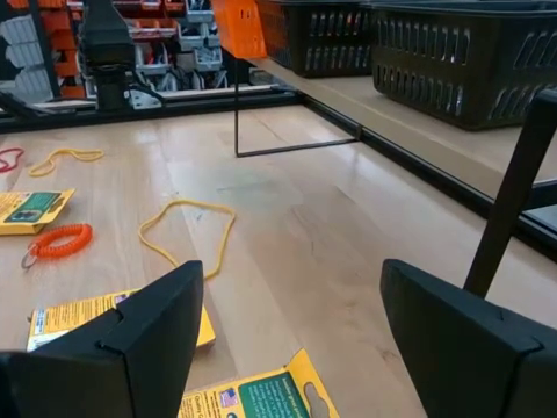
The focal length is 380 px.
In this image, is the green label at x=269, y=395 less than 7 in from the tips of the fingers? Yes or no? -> yes
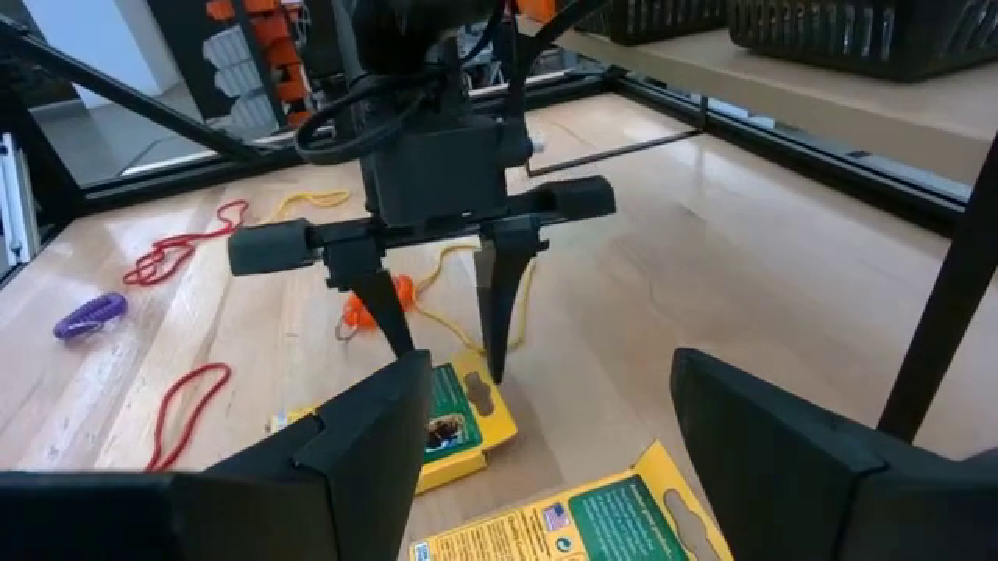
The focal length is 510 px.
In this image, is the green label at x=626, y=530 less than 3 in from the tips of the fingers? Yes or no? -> no
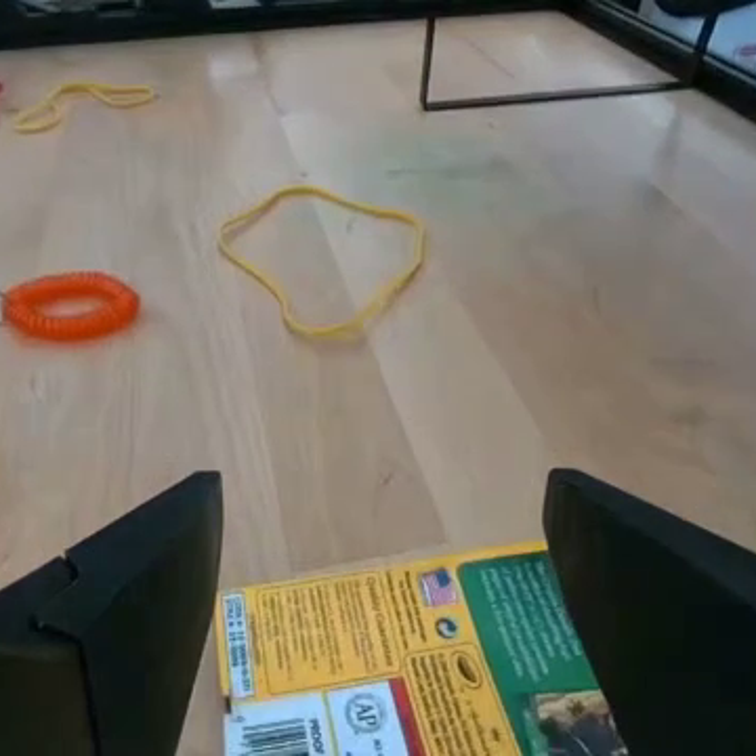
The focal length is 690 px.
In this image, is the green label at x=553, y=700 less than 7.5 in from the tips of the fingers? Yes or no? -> yes
